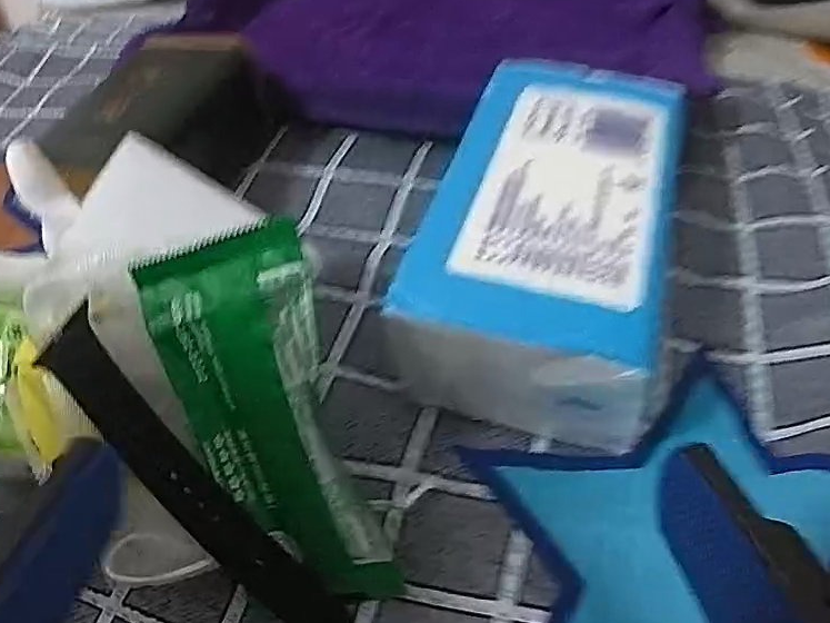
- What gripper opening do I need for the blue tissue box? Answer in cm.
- ~8.7 centimeters
